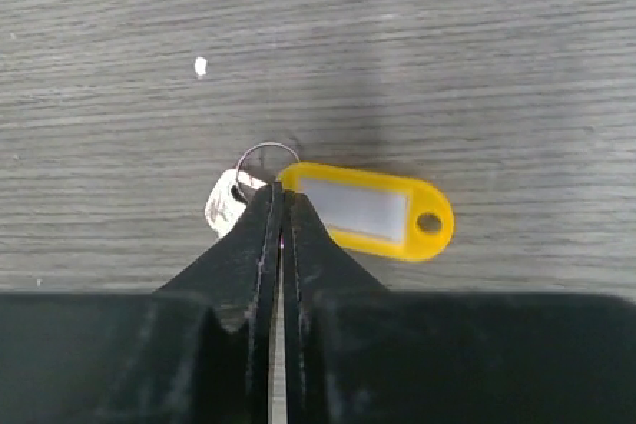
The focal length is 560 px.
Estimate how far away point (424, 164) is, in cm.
14.5
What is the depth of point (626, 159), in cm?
13.3
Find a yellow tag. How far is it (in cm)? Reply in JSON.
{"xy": [398, 218], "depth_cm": 14.3}
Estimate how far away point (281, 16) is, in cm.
14.8
